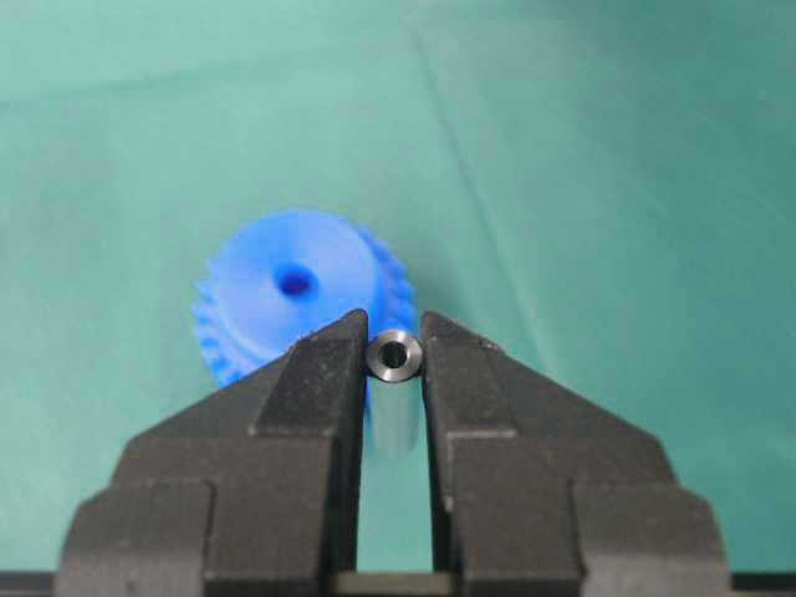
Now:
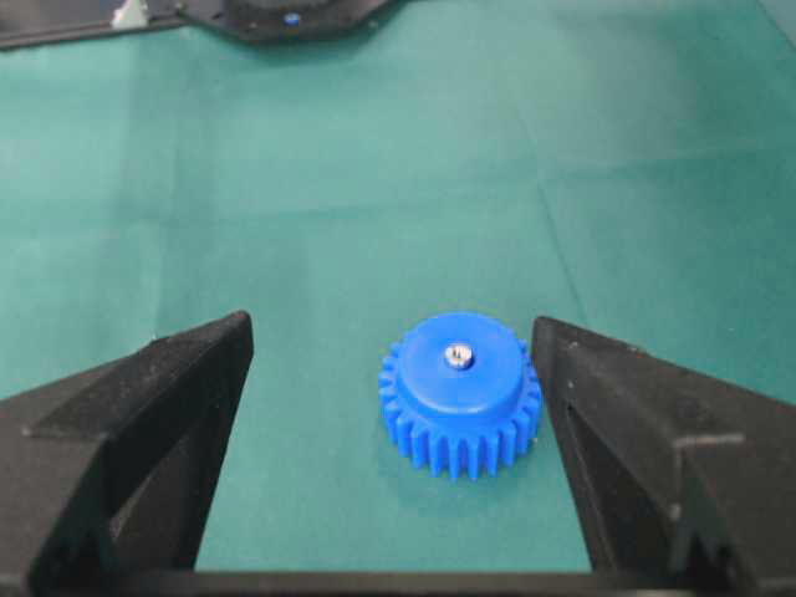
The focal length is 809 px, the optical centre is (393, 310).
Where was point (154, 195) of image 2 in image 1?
out of view
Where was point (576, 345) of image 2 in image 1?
on the gripper
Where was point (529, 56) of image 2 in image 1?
out of view
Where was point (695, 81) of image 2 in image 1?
out of view
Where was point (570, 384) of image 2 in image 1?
on the gripper
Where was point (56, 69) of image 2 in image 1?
out of view
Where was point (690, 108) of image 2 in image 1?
out of view
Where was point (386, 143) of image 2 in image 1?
out of view
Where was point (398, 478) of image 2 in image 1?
hidden
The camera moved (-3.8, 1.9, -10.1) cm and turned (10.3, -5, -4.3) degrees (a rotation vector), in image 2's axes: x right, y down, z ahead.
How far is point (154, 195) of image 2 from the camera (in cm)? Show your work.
Same point in image 1: out of view, so can't triangulate
Estimated depth ≈ 53.2 cm
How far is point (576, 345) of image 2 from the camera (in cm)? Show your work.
Same point in image 1: it moves with the camera, so can't triangulate
Estimated depth ≈ 13.0 cm
